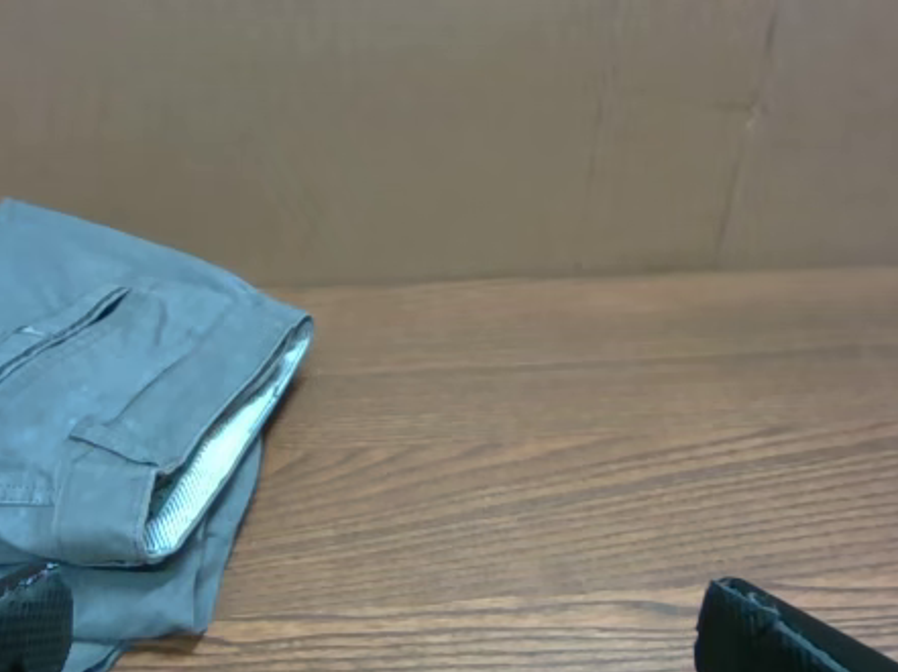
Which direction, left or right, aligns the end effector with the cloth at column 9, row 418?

left

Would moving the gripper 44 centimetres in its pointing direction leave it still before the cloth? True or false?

False

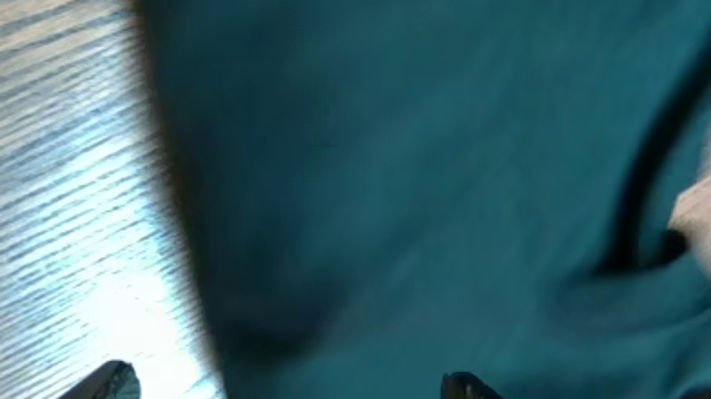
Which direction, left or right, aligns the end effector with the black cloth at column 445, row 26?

right

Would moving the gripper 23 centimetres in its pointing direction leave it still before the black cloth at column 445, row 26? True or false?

False

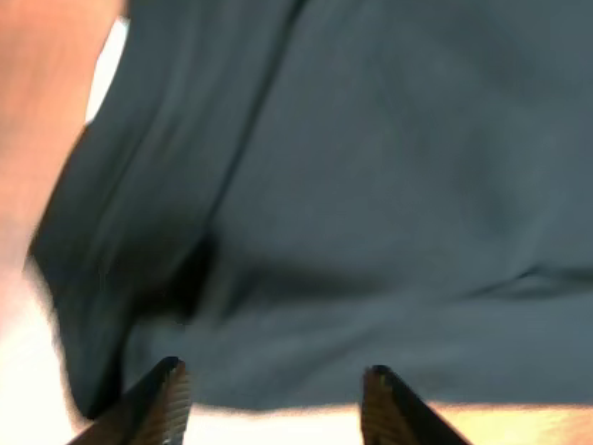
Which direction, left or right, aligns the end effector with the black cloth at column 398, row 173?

right

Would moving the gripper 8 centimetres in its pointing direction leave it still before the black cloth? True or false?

True

